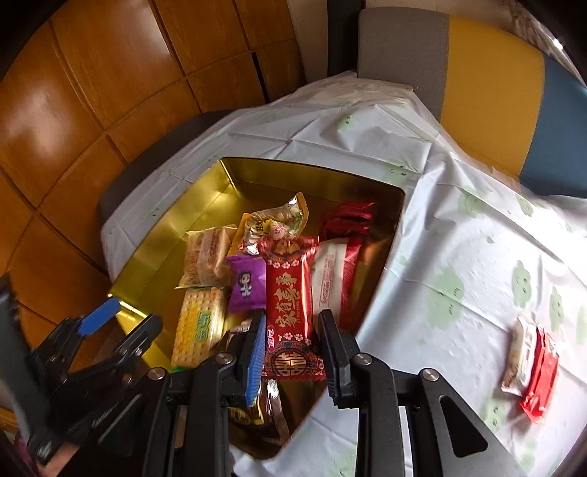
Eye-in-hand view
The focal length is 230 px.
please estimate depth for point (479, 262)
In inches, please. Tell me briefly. Point (479, 262) appears at a camera distance of 7.8 in.
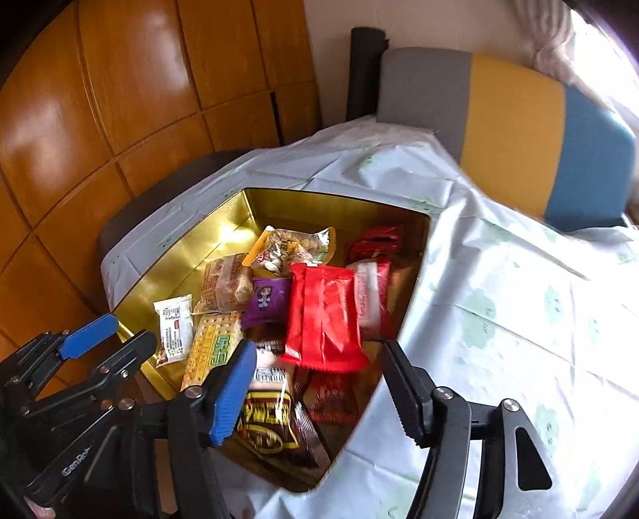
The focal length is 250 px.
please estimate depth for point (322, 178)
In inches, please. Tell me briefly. Point (322, 178) appears at a camera distance of 16.7 in.
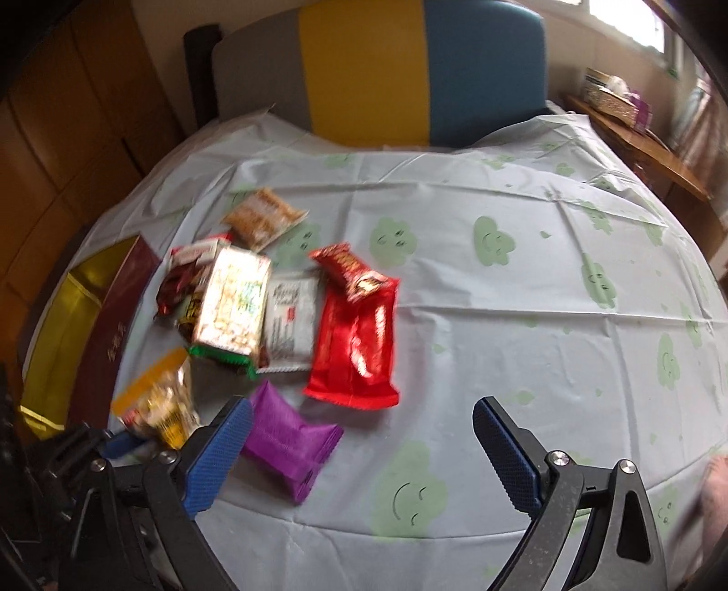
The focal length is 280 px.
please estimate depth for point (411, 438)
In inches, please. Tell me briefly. Point (411, 438) appears at a camera distance of 6.5 in.
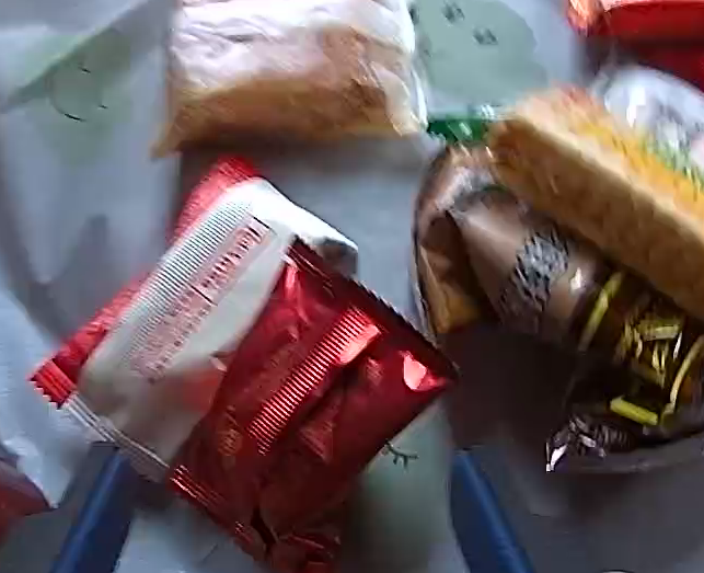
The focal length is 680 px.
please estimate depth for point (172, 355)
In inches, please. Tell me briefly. Point (172, 355) appears at a camera distance of 6.6 in.
